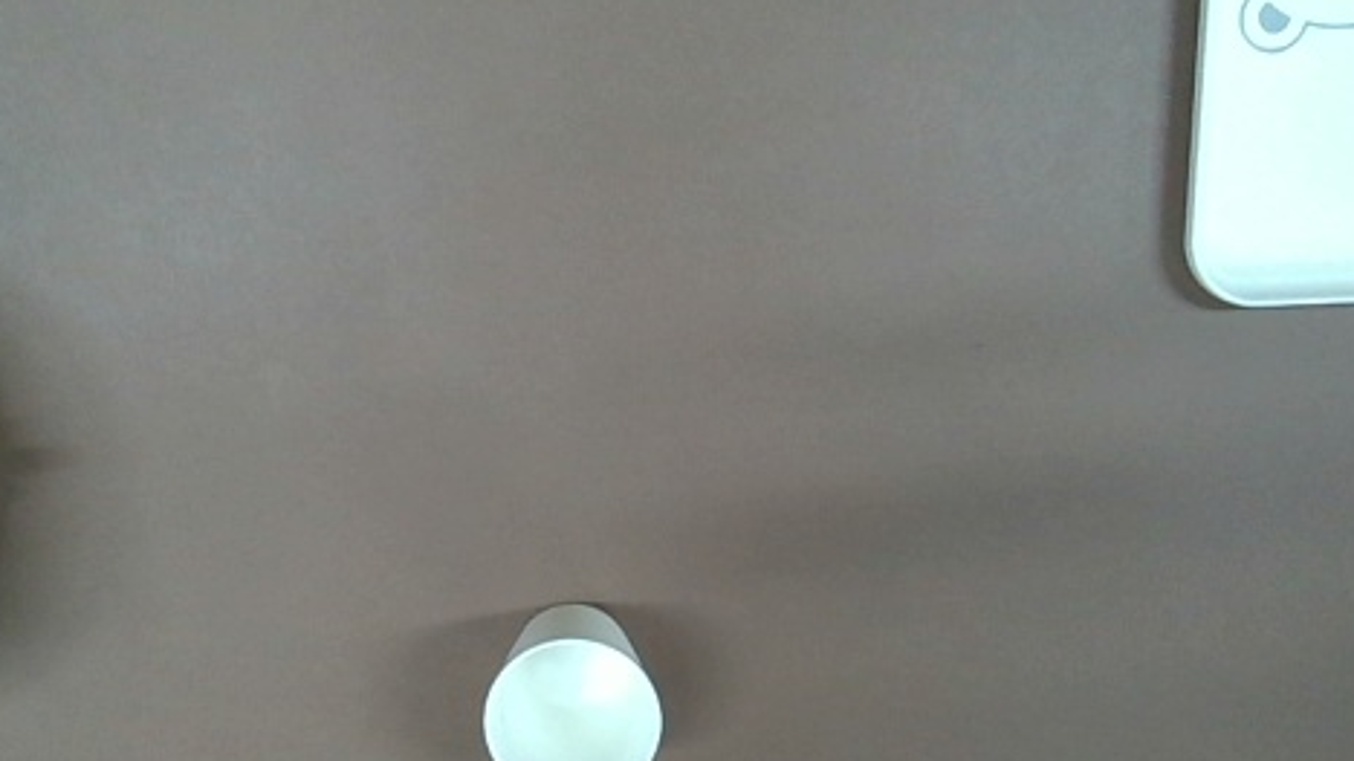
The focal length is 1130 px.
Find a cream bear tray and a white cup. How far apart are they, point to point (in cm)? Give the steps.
Cream bear tray: at (1329, 30), depth ≈ 51.2 cm
White cup: at (571, 710), depth ≈ 48.8 cm
Gap across the image ≈ 46.6 cm
Depth gap = 51.2 − 48.8 = 2.4 cm
Distance = √(gap across the image² + depth gap²) = √(46.6² + 2.4²) = 46.7 cm
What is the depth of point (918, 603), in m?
0.563
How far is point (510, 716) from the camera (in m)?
0.489
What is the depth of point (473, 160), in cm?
52.2
